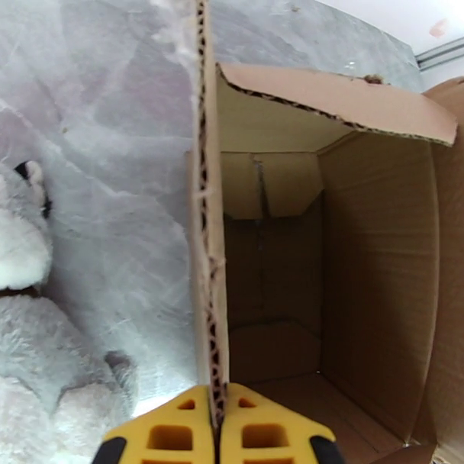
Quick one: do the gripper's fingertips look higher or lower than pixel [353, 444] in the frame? higher
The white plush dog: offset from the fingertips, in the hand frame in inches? left 4.0 inches / down 2.1 inches / forward 0.9 inches
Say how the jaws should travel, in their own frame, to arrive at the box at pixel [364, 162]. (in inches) right 4.1 inches / up 1.4 inches / forward 6.1 inches
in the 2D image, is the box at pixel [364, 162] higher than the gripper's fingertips yes
